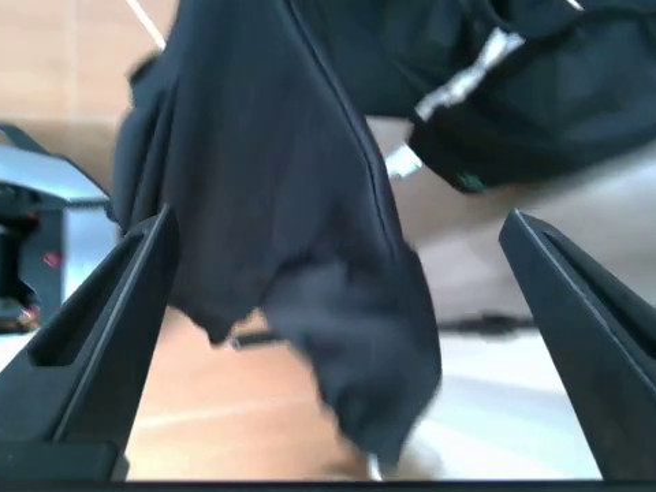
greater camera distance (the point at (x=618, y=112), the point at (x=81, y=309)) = The point at (x=618, y=112)
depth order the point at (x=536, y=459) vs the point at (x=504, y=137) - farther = The point at (x=536, y=459)
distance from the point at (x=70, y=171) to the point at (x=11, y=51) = 47.6 cm
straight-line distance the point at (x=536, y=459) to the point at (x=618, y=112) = 60.8 cm
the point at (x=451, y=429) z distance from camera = 101.7 cm
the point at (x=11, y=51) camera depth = 108.8 cm
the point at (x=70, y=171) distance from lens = 90.6 cm
